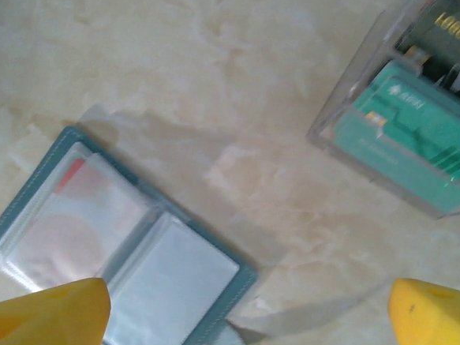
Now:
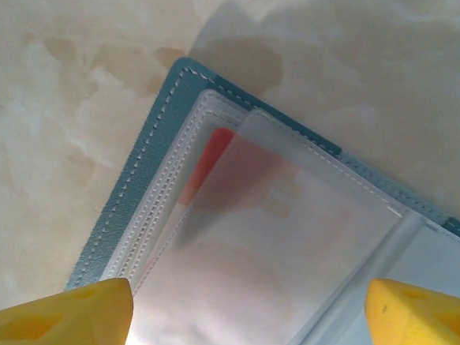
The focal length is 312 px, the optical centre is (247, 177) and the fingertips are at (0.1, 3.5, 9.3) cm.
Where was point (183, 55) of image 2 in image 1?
[71, 124]
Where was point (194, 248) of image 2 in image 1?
[56, 216]
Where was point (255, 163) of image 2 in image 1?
[91, 177]
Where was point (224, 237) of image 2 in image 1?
[72, 212]
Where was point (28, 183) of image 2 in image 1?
out of view
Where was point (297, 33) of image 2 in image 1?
[127, 122]
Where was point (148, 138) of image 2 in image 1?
[47, 160]
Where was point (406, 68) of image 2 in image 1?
[175, 144]
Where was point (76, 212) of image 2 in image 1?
[5, 193]
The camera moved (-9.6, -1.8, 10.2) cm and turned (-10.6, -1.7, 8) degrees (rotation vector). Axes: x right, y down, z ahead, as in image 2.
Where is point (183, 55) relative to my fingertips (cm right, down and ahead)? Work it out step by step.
Same point in image 1: (71, 124)
Lens distortion: small
With the camera's turn undone = (71, 124) rotated by (10.6, 1.7, -8) degrees = (66, 89)
Shift in x = 66 - 183 = -117 px
Pixels from centre = 66 - 247 = -181 px
Depth = (focal length × move right - pixels from centre × move ahead) / shift = (312 × (-9.6) - (-181) × 10.2) / (-117) = (-2995.2 - (-1846.2)) / (-117) = -1149 / (-117) = 9.8 cm
Right of the camera = (x - centre x) × depth / focal length = (183 - 247) × 9.8 / 312 = -2.0 cm
Down from the camera = (y - centre y) × depth / focal length = (55 - 177) × 9.8 / 312 = -3.8 cm
From the fingertips = (right, down, depth) - fingertips = (-2.0, -3.8, 9.8) - (0.1, 3.5, 9.3) = (-2.1, -7.3, 0.5) cm
Between the fingers? no
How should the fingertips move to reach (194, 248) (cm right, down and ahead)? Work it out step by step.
Same point in image 1: (56, 216)
Lens distortion: small
With the camera's turn undone = (56, 216) rotated by (10.6, 1.7, -8) degrees = (74, 183)
Shift in x = 74 - 194 = -120 px
Pixels from centre = 74 - 247 = -173 px
Depth = (focal length × move right - pixels from centre × move ahead) / shift = (312 × (-9.6) - (-173) × 10.2) / (-120) = (-2995.2 - (-1764.6)) / (-120) = -1230.6 / (-120) = 10.3 cm
Right of the camera = (x - centre x) × depth / focal length = (194 - 247) × 10.3 / 312 = -1.7 cm
Down from the camera = (y - centre y) × depth / focal length = (248 - 177) × 10.3 / 312 = 2.3 cm
From the fingertips = (right, down, depth) - fingertips = (-1.7, 2.3, 10.3) - (0.1, 3.5, 9.3) = (-1.8, -1.2, 1.0) cm
Between the fingers? maybe
